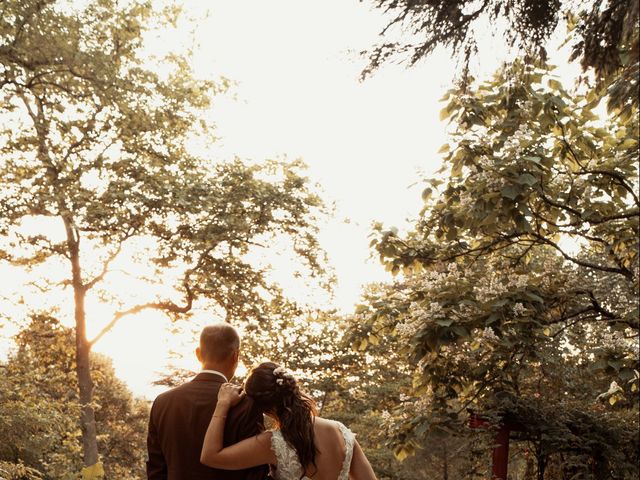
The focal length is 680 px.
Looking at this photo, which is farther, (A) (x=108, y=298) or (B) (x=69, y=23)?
(A) (x=108, y=298)

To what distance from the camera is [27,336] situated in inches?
778

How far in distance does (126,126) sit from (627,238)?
33.2 ft

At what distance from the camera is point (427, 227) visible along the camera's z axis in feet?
25.9

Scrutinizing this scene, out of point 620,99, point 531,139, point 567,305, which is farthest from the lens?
point 567,305

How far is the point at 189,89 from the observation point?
15320 millimetres

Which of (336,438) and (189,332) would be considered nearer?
(336,438)

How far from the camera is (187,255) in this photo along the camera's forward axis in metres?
16.6

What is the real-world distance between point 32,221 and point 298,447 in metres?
16.4

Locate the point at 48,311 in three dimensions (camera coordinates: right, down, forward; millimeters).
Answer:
(-7884, 2076, 19734)

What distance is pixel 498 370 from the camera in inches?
301

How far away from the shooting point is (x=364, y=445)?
2472cm

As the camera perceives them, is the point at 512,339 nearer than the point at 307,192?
Yes

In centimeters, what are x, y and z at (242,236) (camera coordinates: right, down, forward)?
(-187, -8, 1641)

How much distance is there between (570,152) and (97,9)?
10.1m

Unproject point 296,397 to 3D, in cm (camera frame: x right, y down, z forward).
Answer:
(-12, 79, 343)

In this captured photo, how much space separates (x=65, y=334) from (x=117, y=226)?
6069 millimetres

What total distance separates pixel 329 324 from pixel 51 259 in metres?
8.65

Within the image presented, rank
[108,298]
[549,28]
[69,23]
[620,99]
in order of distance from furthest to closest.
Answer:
[108,298] > [69,23] > [549,28] > [620,99]

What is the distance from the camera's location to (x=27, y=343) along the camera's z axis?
20250 millimetres

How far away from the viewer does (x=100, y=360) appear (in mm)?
33812

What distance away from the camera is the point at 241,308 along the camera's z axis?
16922 millimetres

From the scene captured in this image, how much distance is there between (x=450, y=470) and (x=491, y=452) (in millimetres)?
12319
